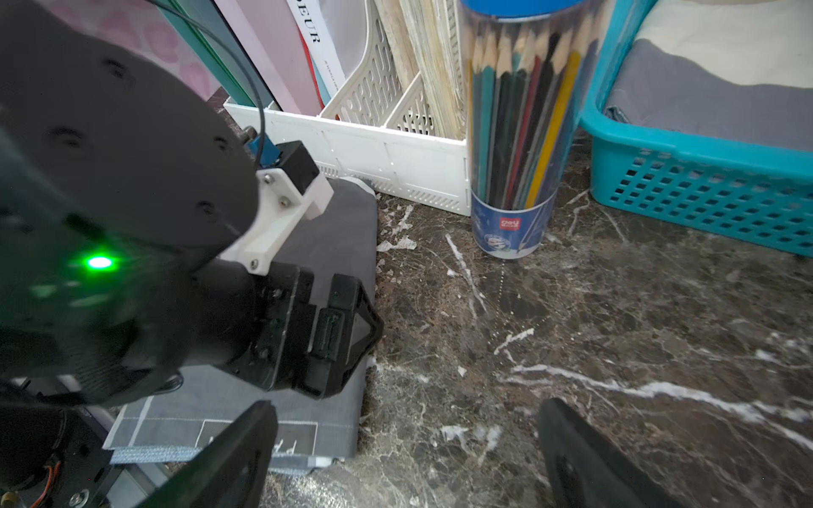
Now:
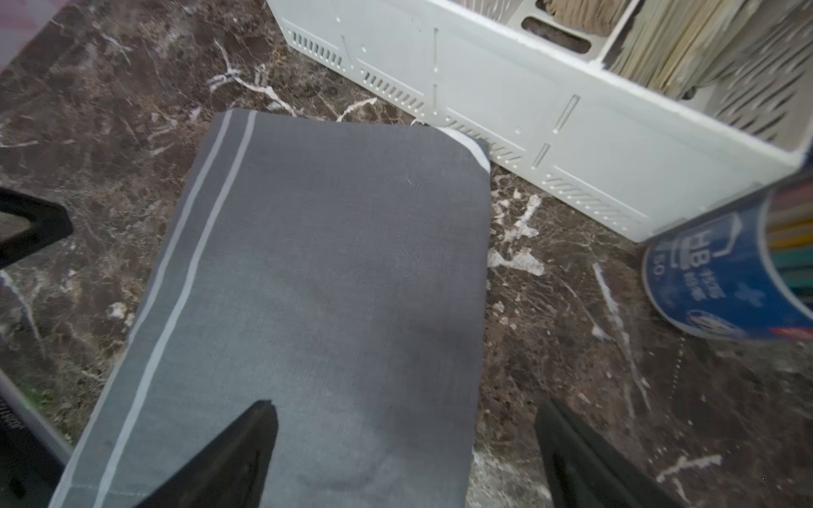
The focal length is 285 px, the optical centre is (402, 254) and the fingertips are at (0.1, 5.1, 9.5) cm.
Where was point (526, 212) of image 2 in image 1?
[405, 215]
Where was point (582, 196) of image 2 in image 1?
[429, 197]
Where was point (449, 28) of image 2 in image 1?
[326, 129]
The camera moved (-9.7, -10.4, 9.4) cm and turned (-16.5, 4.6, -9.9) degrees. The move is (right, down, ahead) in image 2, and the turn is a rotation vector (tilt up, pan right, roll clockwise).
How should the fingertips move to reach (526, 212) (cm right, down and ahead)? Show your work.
Same point in image 1: (405, 215)
Lens distortion: small
Corrected for the turn = (405, 215) rotated by (16.5, -4.6, 9.9) degrees = (396, 125)
Shift in x = 396 - 526 = -130 px
Pixels from centre = 396 - 402 = -6 px
Depth = (focal length · move right - pixels from centre · move ahead) / shift = (285 · (-9.7) - (-6) · 9.4) / (-130) = (-2764.5 - (-56.4)) / (-130) = -2708.1 / (-130) = 20.8 cm
Right of the camera ≈ 9.1 cm
Down from the camera ≈ -2.9 cm
From the fingertips = (right, down, depth) - fingertips = (9.1, -2.9, 20.8) - (0.1, 5.1, 9.5) = (9.0, -8.0, 11.3) cm
Between the fingers? no
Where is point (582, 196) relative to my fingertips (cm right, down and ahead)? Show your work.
Same point in image 1: (429, 197)
Lens distortion: small
Corrected for the turn = (429, 197) rotated by (16.5, -4.6, 9.9) degrees = (426, 109)
Shift in x = 426 - 582 = -156 px
Pixels from centre = 426 - 402 = 24 px
Depth = (focal length · move right - pixels from centre · move ahead) / shift = (285 · (-9.7) - 24 · 9.4) / (-156) = (-2764.5 - 225.6) / (-156) = -2990.1 / (-156) = 19.2 cm
Right of the camera ≈ 12.1 cm
Down from the camera ≈ -3.7 cm
From the fingertips = (right, down, depth) - fingertips = (12.1, -3.7, 19.2) - (0.1, 5.1, 9.5) = (12.0, -8.8, 9.7) cm
Between the fingers? no
